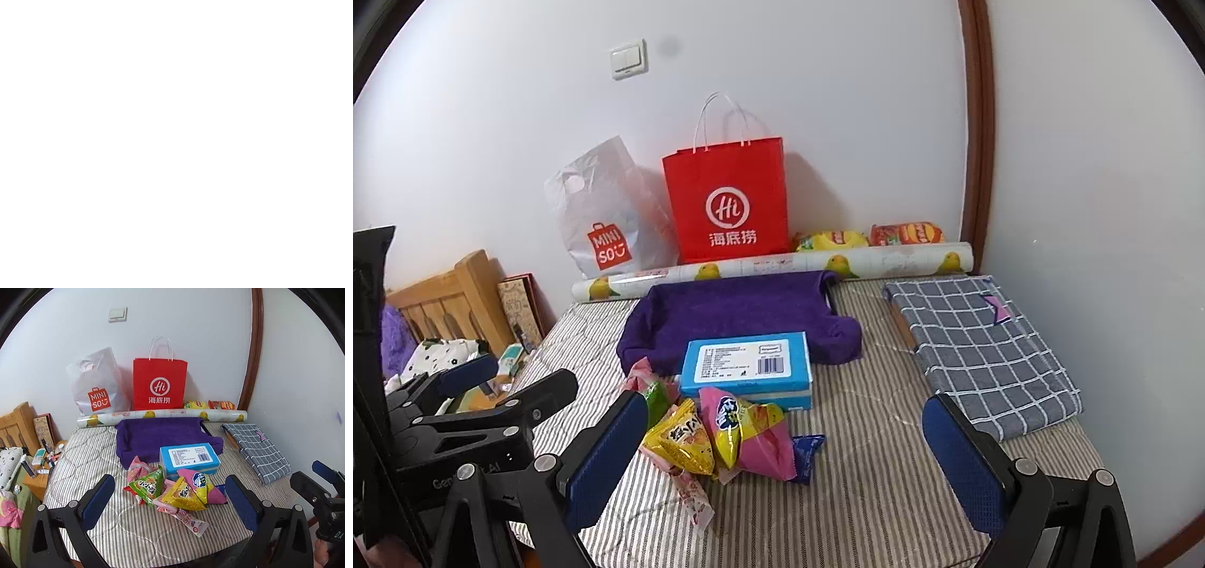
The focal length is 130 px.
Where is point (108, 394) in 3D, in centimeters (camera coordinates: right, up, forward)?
(-25.0, 17.8, 47.8)

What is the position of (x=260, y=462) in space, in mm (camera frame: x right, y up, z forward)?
(323, -87, 393)

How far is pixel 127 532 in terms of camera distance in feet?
0.73

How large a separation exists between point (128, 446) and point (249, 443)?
0.47m

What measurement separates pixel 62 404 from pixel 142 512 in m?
0.73

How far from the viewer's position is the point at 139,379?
49.7 cm

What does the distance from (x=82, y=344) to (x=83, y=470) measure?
1.932ft

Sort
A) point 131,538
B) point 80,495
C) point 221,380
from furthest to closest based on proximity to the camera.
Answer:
point 221,380 → point 80,495 → point 131,538

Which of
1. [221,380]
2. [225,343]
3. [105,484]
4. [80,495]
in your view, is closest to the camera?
[105,484]

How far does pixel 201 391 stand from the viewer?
2.376 ft

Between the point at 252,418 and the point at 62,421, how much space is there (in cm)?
122.9

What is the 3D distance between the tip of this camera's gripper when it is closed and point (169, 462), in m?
0.20

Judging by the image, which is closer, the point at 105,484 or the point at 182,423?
the point at 105,484

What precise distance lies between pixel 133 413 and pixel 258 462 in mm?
524

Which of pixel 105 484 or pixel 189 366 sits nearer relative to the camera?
pixel 105 484

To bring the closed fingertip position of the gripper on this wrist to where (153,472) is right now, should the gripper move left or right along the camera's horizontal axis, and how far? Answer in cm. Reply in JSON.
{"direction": "left", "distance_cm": 3.6}

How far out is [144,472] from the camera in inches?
12.20

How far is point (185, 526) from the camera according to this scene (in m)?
0.25

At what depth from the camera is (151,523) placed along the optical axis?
24.9 centimetres

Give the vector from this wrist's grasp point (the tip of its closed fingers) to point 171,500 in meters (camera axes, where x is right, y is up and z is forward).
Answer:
(0.003, -0.089, 0.110)

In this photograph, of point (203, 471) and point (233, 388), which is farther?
point (233, 388)

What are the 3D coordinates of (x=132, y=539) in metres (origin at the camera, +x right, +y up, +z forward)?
(-0.081, -0.216, 0.212)

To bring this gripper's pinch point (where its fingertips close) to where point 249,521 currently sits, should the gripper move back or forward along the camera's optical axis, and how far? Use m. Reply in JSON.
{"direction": "back", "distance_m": 0.070}

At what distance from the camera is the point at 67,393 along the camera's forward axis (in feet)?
1.76

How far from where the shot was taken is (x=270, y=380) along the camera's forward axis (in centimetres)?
55.2

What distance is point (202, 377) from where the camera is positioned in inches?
26.57

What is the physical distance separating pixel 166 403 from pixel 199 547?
1.821 feet
